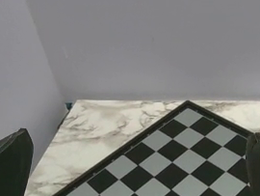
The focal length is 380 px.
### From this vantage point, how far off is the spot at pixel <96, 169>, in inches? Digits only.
22.6

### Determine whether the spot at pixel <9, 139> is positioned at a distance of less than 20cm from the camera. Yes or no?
yes

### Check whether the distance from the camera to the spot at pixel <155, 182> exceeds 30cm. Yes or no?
yes

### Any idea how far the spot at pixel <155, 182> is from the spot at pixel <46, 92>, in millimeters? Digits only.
312

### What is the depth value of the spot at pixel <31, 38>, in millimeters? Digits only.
686

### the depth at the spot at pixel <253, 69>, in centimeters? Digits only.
62.8

